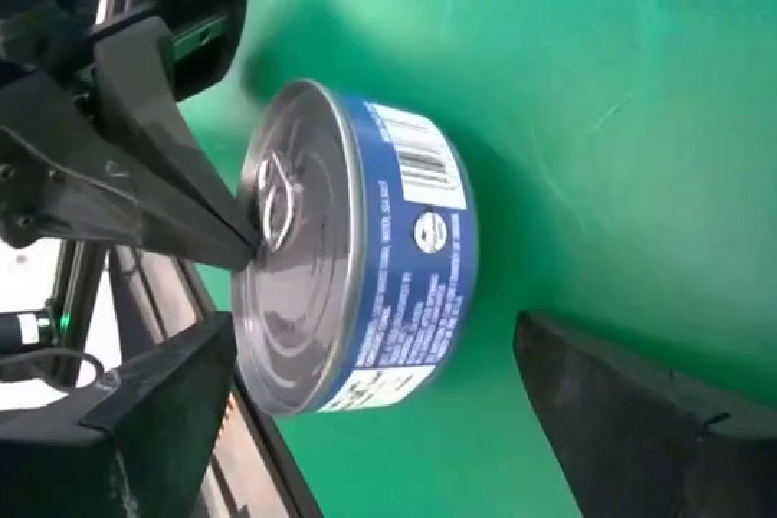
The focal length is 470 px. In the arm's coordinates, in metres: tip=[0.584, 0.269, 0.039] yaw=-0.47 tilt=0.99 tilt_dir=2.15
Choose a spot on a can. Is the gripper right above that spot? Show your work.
Can: at (359, 245)
Going straight down, the gripper lands at: (385, 334)
Gap right in the image ≈ 0.006 m, ignoring height (the point only appears left of the landing spot because of the viewpoint)
Gap up in the image ≈ 0.020 m
Image right, in the arm's axes = (cos(yaw), sin(yaw)) = (cos(-0.47), sin(-0.47)) = (0.892, -0.453)
Image up, in the arm's axes = (-sin(yaw), cos(yaw)) = (0.453, 0.892)
Move = gap right × image right + gap up × image up = 0.006 × (0.892, -0.453) + 0.020 × (0.453, 0.892) = (0.014, 0.015) m
New position = tip + move = (0.584, 0.269) + (0.014, 0.015) = (0.598, 0.284) m
Length of the move = √(0.014² + 0.015²) = 0.021 m
Lined up (within 0.02 m)? 0.021 ≥ 0.02, so no
